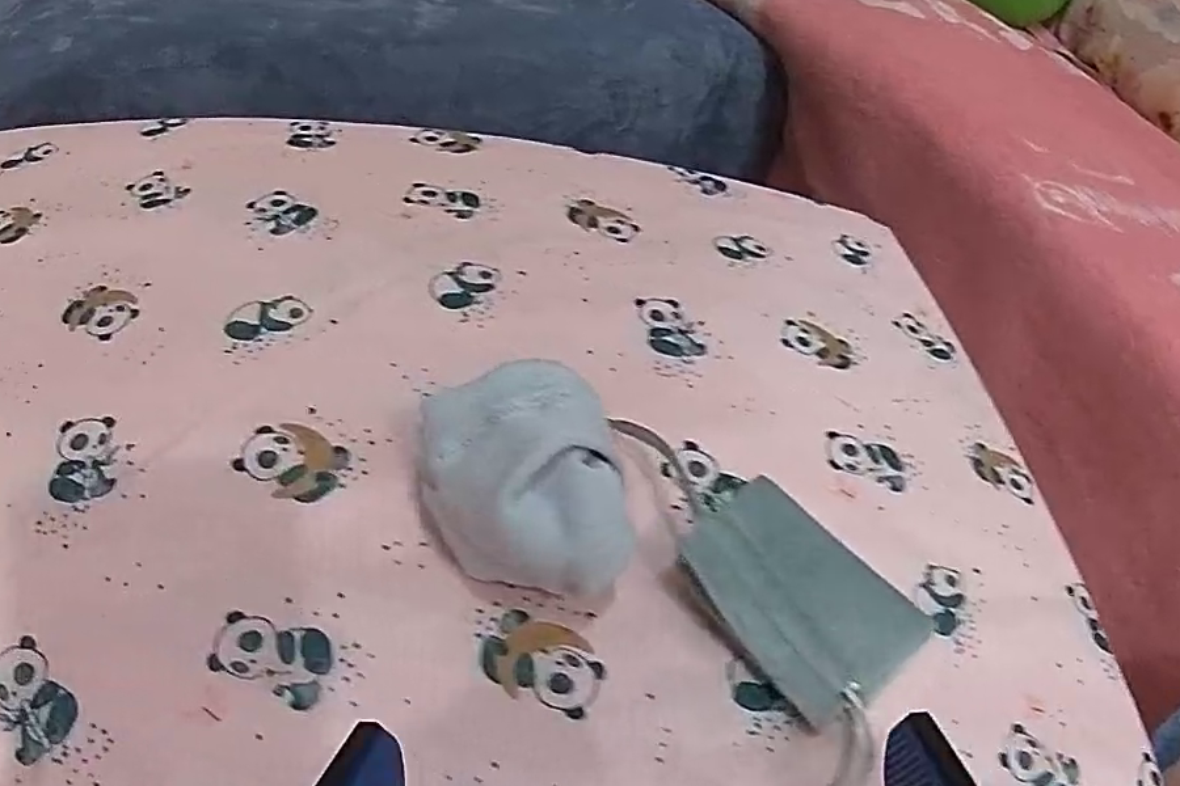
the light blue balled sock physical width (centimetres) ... 5.6
